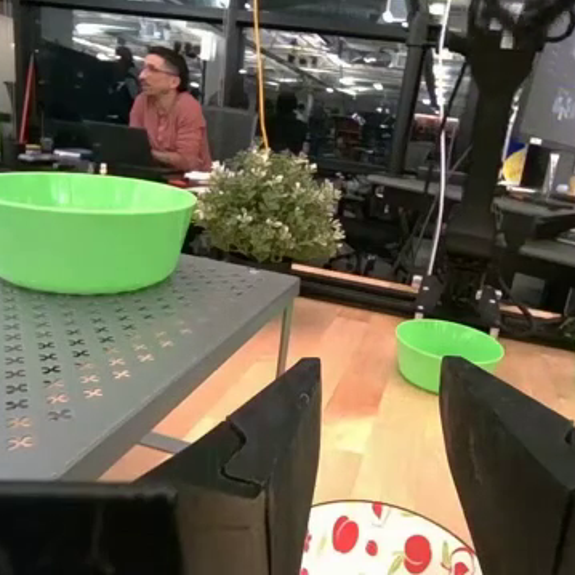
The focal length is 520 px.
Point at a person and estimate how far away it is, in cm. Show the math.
Pixel: (170, 109)
Endpoints: (130, 115), (200, 105)
Apparent size = √((200 - 130)² + (115 - 105)²) = 71 px
Physical size ≈ 34.3 cm
Depth = focal length × physical size / apparent size = 520 × 34.3 / 71 = 251.2 cm
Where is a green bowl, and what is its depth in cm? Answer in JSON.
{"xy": [77, 228], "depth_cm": 26.8}
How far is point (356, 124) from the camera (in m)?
3.127
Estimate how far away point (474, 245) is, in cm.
68.5
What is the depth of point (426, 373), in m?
0.537
